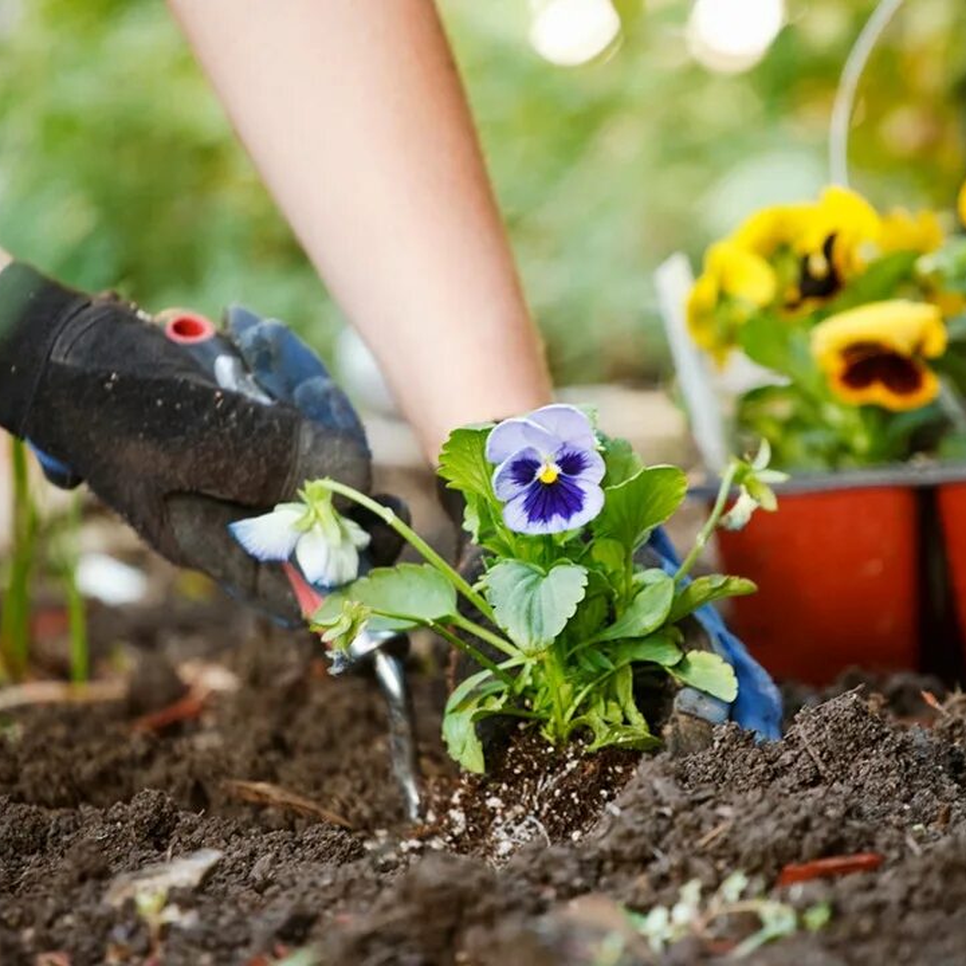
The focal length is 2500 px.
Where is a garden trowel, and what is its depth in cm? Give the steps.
Location: (310, 600)
Edges: (191, 317), (417, 817)
Span in pixels = √((417 - 191)² + (817 - 317)²) = 549 px
Physical span ≈ 27.0 cm
Distance from the camera = focal length · physical span / span in pixels = 2500 · 27.0 / 549 = 123.0 cm
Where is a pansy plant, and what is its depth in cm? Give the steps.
Location: (538, 576)
Edges: (244, 545), (749, 592)
Span in pixels = √((749 - 244)² + (592 - 545)²) = 507 px
Physical span ≈ 22.9 cm
Distance from the camera = focal length · physical span / span in pixels = 2500 · 22.9 / 507 = 112.9 cm
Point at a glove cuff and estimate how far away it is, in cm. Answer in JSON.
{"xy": [11, 344], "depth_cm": 122.6}
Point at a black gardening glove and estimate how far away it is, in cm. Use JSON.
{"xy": [161, 417], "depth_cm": 121.6}
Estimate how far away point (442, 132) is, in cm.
126.9
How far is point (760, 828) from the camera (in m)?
1.009
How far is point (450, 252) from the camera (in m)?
1.250
